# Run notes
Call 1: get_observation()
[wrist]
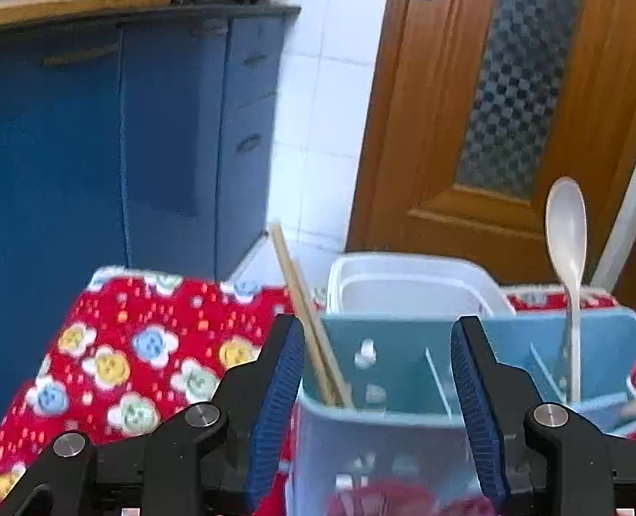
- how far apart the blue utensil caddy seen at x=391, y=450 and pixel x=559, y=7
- roughly 1325 millimeters
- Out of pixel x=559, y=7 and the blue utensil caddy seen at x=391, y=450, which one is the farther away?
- pixel x=559, y=7
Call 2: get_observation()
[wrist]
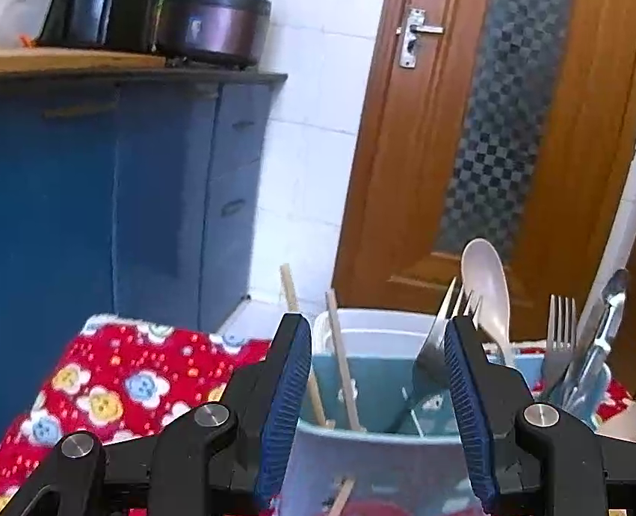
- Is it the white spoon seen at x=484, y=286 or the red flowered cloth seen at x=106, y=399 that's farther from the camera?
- the red flowered cloth
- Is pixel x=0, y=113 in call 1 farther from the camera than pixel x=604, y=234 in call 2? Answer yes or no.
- no
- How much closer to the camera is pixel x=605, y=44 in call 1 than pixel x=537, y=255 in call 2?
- 328 millimeters
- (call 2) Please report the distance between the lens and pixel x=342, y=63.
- roughly 1307 millimeters
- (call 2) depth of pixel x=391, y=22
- roughly 1207 millimeters
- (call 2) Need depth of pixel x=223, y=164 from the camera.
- roughly 1166 millimeters
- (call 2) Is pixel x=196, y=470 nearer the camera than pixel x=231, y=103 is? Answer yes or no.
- yes
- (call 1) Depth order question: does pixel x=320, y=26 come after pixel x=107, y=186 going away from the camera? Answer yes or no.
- yes
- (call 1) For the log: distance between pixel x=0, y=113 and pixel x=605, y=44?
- roughly 1420 millimeters
